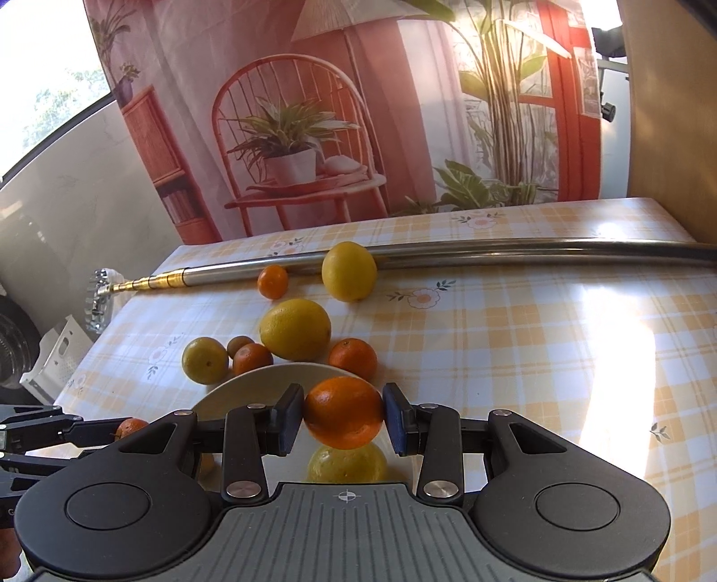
Input: Which of the yellow-green fruit at 349,265 or the rounder yellow citrus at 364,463 would a wiper moving upward from the image's bottom border reach sooner?
A: the rounder yellow citrus
B: the yellow-green fruit
Output: A: the rounder yellow citrus
Input: Using the usual image convention with the origin at the top-left corner, which has a greater row index: the rounder yellow citrus or the yellow-green fruit at 349,265?
A: the yellow-green fruit
B: the rounder yellow citrus
Output: B: the rounder yellow citrus
